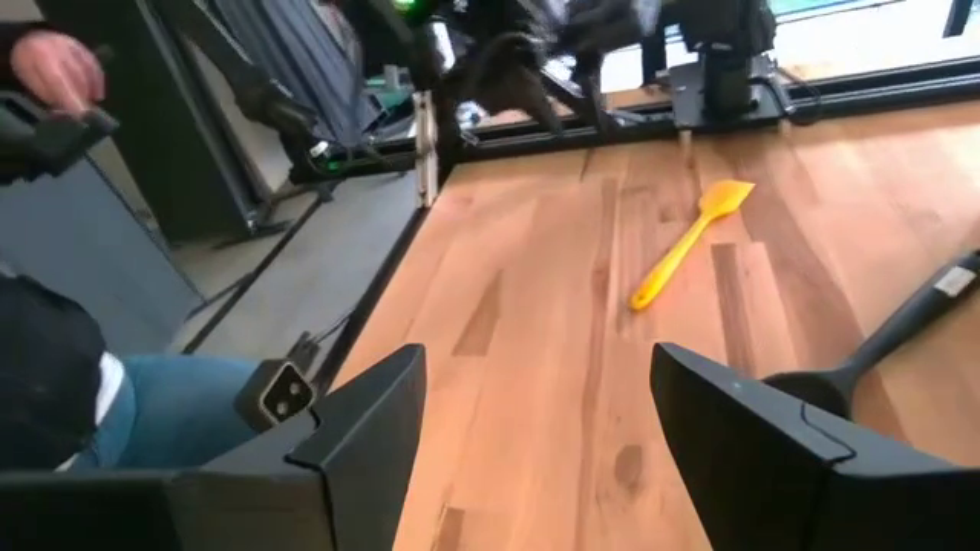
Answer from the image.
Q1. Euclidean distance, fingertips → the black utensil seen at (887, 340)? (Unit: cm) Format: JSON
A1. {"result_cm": 31.2}

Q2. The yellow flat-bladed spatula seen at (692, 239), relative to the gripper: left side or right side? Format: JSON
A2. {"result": "right"}

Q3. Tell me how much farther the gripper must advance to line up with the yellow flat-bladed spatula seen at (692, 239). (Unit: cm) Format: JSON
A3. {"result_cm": 34.1}

